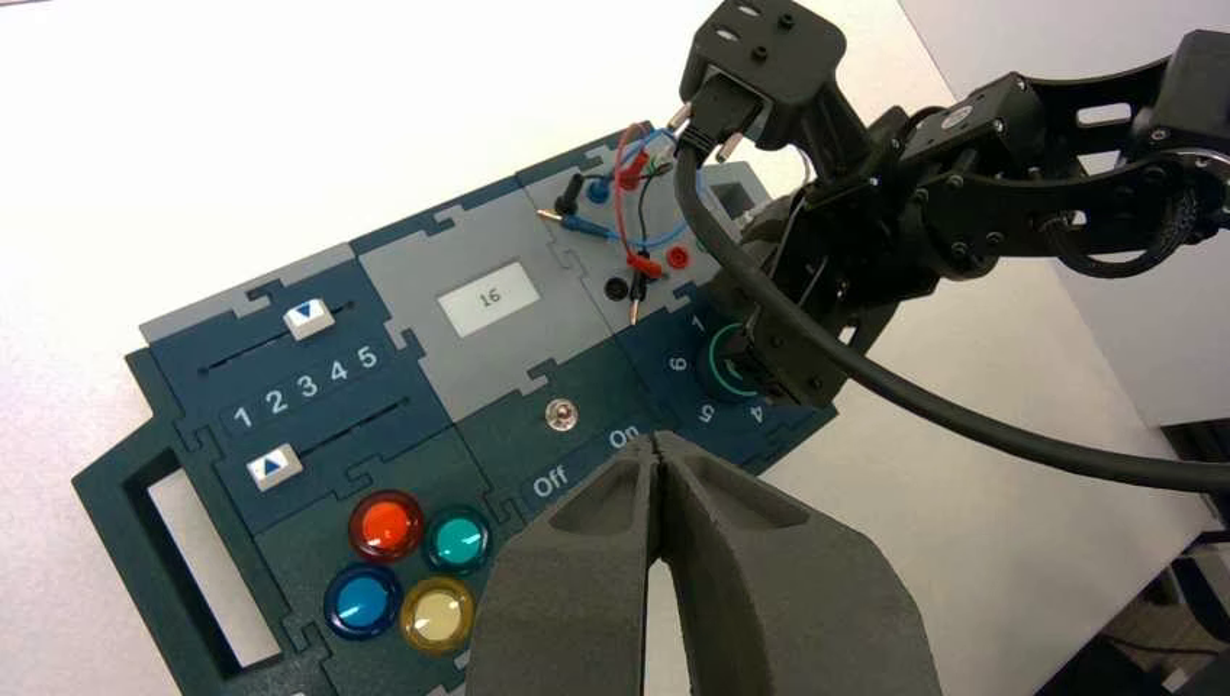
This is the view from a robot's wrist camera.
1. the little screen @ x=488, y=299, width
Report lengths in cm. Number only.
2.6
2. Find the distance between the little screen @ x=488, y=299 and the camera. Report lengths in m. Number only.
0.338
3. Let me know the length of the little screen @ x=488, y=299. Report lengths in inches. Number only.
1.9
